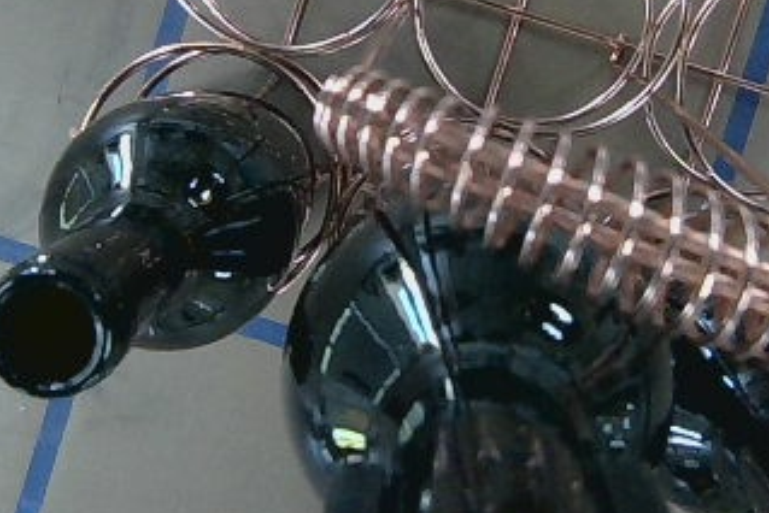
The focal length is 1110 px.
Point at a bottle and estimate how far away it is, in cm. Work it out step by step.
Pixel: (177, 196)
Opposite edges: (43, 195), (260, 305)
Span in the image = √((260 - 43)² + (305 - 195)²) = 243 px
Physical span ≈ 6.8 cm
Depth = focal length × physical span / span in the image = 1110 × 6.8 / 243 = 31.1 cm
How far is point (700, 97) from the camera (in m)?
0.461
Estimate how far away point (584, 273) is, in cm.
14.9
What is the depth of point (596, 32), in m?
0.459
